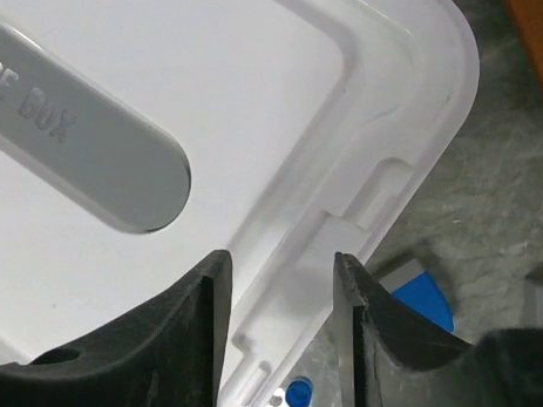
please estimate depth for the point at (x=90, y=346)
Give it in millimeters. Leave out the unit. 85
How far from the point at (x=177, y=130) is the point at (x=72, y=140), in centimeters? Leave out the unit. 4
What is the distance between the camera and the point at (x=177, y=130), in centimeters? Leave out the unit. 17
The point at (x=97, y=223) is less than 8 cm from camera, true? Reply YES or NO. NO
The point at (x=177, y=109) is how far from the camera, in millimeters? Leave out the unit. 169
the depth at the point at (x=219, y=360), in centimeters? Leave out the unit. 14
